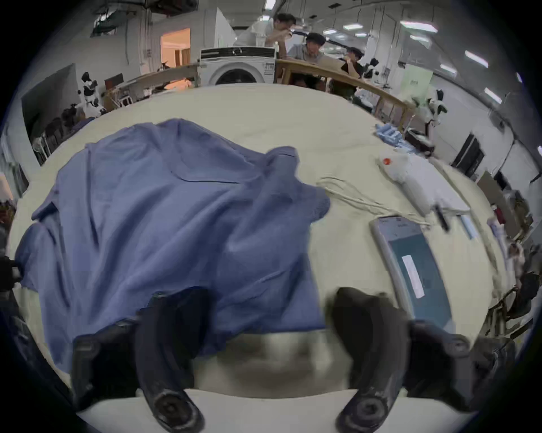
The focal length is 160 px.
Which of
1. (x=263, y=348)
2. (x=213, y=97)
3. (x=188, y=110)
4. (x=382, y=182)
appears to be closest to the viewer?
(x=263, y=348)

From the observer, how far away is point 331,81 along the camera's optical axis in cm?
145.5

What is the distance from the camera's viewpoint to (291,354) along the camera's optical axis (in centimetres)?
7.9

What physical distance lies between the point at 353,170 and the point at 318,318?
7.77 inches

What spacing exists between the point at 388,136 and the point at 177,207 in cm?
52.4

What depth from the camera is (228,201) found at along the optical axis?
0.106 metres

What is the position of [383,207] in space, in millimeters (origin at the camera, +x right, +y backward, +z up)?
(137, -163, 11)

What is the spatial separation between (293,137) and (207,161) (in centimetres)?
15.8

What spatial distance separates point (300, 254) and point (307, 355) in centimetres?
7.5

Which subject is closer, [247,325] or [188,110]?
[247,325]

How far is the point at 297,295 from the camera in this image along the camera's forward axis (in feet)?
0.291

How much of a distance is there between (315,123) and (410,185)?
23.2 centimetres

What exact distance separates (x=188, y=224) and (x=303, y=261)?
0.085 m

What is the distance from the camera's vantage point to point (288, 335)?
8.8cm

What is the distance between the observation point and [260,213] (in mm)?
104

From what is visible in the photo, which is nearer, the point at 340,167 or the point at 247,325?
the point at 247,325

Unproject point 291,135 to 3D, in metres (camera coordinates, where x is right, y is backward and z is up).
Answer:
(0.035, -0.246, 0.136)

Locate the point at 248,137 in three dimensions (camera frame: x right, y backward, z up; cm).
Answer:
(-3.4, -22.6, 12.2)

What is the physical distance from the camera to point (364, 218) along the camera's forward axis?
15.0 cm

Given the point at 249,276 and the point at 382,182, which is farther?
the point at 382,182

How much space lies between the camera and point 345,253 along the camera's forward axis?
12.5 centimetres

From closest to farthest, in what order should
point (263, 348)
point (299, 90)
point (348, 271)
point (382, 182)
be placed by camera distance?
point (263, 348) → point (348, 271) → point (382, 182) → point (299, 90)

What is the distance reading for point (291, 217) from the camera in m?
0.109
